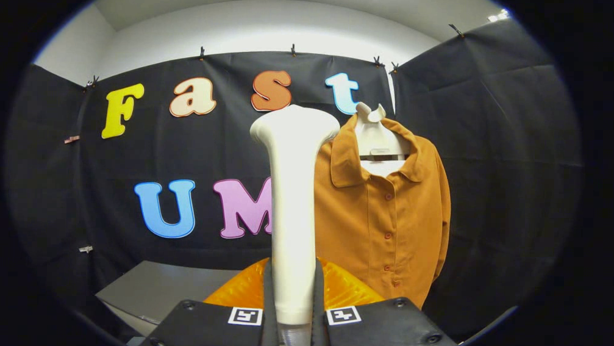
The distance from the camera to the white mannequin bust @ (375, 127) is 0.430 meters.
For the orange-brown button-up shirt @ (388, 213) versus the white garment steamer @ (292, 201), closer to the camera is the white garment steamer.
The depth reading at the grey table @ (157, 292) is 0.294 meters.
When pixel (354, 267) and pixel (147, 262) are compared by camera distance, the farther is pixel (147, 262).
